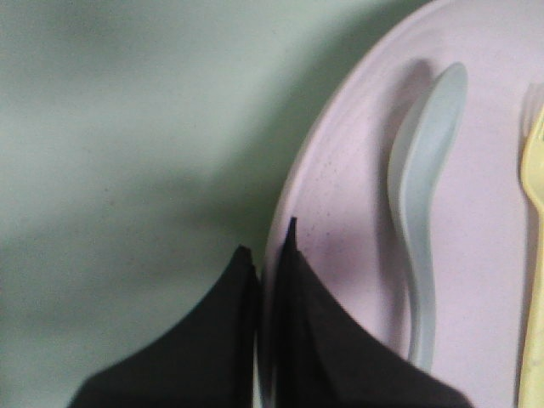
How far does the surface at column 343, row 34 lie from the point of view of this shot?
around 15.9 cm
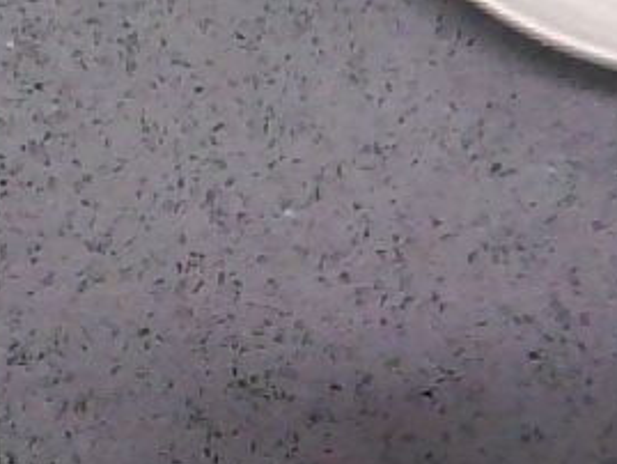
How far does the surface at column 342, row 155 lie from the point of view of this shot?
around 30.8 cm
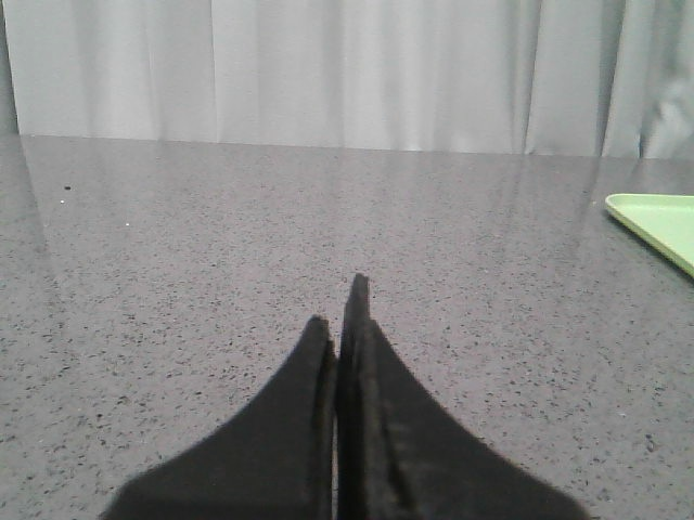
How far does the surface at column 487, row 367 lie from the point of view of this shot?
around 27.9 cm
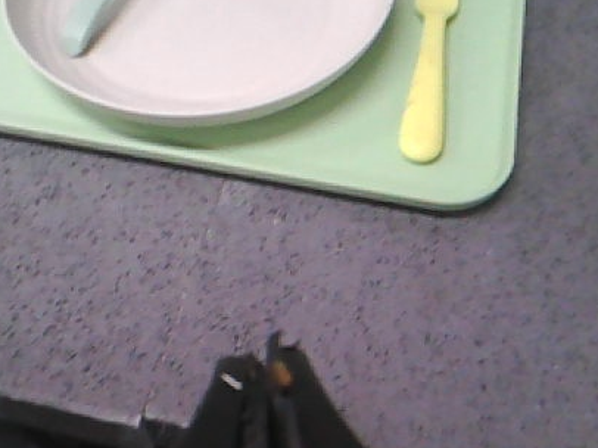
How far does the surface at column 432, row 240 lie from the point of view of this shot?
around 35.1 cm
